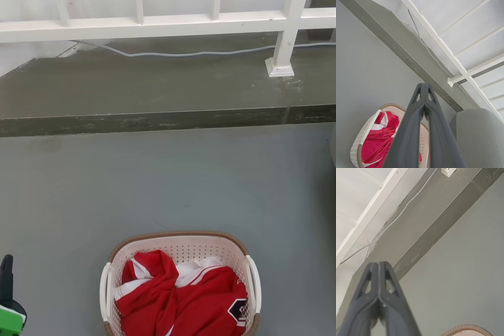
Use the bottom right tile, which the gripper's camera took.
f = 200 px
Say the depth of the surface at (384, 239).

98.4 centimetres

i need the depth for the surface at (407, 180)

97.8 centimetres

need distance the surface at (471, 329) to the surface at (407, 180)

76.8 centimetres

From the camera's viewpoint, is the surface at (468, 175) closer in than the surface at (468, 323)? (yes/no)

no

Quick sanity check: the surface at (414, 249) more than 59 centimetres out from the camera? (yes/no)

yes

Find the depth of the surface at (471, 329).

40.7 centimetres

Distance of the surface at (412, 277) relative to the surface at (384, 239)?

28.0 centimetres

